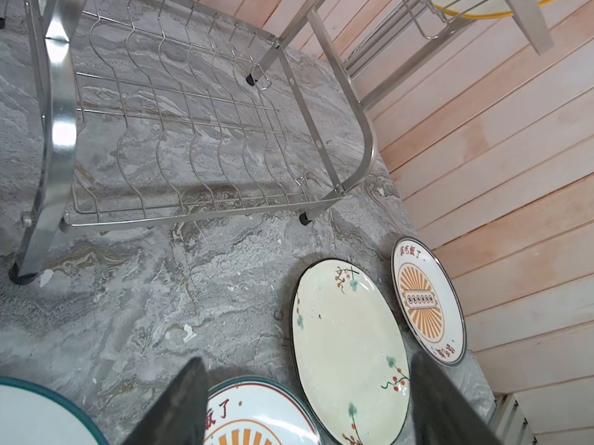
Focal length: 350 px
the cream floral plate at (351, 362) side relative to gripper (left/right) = right
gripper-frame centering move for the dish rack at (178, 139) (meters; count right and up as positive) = (-0.149, -0.061)
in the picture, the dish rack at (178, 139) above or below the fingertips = above
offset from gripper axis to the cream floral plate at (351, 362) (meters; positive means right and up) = (0.049, -0.287)
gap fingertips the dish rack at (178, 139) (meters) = 0.346
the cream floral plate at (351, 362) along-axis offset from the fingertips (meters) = 0.211
